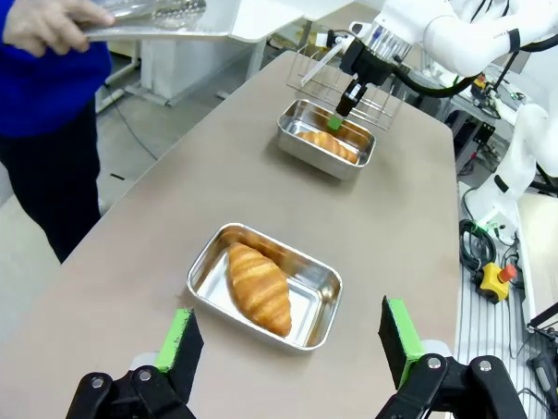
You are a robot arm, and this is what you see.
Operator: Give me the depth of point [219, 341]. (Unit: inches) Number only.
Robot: 15.8
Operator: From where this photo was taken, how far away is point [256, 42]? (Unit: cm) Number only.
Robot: 104.5
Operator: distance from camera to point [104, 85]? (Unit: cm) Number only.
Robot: 209.4
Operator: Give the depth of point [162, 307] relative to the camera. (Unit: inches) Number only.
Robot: 16.1
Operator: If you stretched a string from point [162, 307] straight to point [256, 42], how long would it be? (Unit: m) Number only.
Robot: 0.945
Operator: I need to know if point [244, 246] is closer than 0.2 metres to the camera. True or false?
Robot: False
